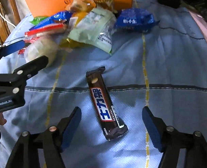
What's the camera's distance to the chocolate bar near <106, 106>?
0.131 metres
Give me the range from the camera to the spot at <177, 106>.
0.135 metres
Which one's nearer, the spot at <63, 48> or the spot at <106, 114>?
the spot at <106, 114>
